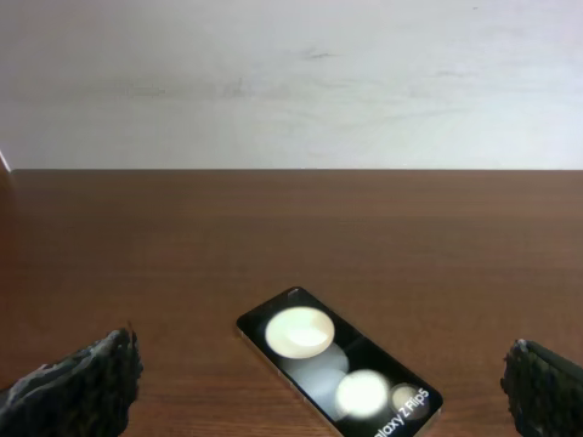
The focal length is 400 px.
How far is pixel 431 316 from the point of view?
336mm

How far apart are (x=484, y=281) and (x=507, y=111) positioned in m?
0.302

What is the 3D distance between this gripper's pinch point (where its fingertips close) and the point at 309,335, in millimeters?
236

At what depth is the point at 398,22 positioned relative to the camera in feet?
1.663

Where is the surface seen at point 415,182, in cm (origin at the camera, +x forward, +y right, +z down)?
(56.2, 18.2, -5.2)

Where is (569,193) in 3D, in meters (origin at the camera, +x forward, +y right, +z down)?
(0.506, 0.383, -0.034)

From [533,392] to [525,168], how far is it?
0.594 m

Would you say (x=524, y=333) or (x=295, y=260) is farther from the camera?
(x=295, y=260)

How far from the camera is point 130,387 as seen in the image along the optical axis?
0.096 meters

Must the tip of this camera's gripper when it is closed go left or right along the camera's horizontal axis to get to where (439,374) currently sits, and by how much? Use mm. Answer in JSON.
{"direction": "right", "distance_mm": 102}

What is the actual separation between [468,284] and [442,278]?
0.024m

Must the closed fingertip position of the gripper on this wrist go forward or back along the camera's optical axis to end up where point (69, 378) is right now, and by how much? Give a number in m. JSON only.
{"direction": "back", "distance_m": 0.020}

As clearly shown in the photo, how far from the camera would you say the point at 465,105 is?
1.786 ft

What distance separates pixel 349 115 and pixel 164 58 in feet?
0.896

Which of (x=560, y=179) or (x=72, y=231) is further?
(x=560, y=179)

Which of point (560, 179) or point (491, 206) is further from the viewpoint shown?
point (560, 179)

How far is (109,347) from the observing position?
3.45 inches

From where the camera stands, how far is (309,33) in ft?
1.739

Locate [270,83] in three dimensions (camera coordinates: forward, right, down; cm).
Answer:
(57.0, -2.9, -19.4)

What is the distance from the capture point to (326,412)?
265mm

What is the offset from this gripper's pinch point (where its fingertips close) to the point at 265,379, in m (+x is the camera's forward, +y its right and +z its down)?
(0.202, -0.027, 0.086)

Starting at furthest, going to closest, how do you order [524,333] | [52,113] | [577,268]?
[52,113] > [577,268] > [524,333]

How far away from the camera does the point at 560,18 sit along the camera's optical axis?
18.74 inches

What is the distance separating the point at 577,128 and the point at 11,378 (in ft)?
2.345

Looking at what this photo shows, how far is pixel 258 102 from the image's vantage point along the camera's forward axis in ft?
1.922

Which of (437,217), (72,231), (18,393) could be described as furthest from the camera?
(72,231)
